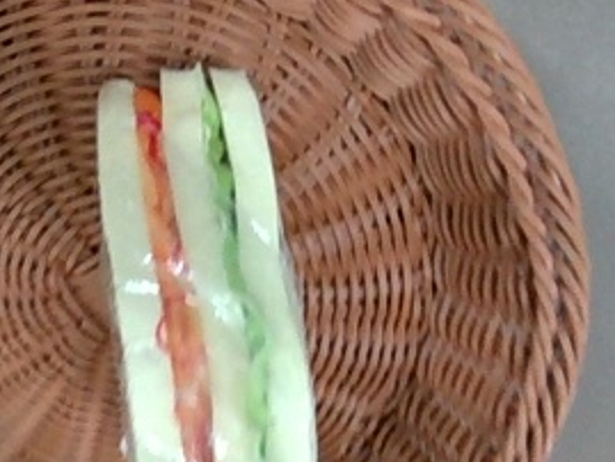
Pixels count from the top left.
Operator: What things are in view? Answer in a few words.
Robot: A wrapped sandwich, a wicker basket
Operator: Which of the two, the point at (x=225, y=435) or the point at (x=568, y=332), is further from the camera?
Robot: The point at (x=568, y=332) is deeper.
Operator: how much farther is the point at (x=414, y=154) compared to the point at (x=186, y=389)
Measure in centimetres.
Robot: 7.2 centimetres, approximately.
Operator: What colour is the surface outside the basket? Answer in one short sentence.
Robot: The surface is grey.
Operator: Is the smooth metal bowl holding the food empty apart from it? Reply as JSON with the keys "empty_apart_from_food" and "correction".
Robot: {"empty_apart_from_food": null, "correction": "The food is in a woven wicker basket, not a smooth metal bowl, and only part of the basket is in view, though nothing else can be seen in that part."}
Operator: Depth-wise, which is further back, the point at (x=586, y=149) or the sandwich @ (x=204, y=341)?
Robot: The point at (x=586, y=149) is further away.
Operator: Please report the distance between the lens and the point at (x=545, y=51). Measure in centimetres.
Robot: I'd say 30.4 centimetres.
